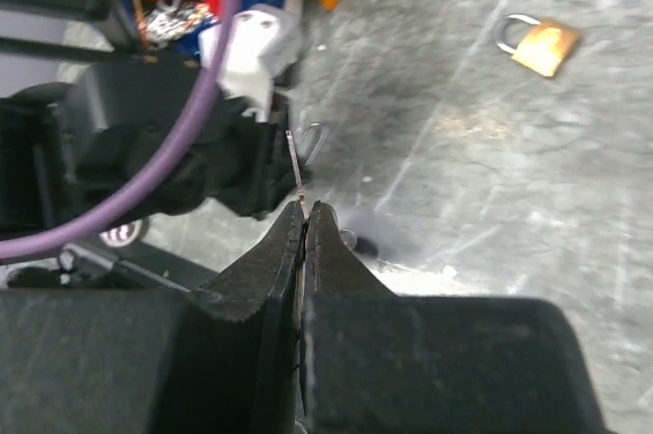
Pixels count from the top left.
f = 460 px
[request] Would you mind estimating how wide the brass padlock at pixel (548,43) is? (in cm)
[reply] I'd say 4 centimetres.
